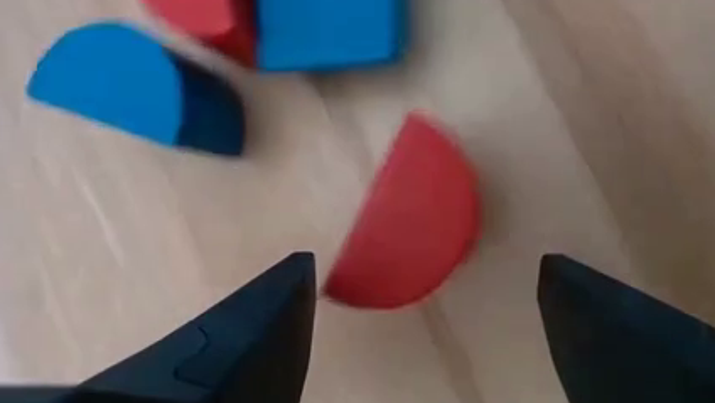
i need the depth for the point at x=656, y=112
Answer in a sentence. Its depth is about 11.5 cm.
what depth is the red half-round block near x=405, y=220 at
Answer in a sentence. It's 10.5 cm away.
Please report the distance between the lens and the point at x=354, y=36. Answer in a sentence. It's about 11.1 cm away.
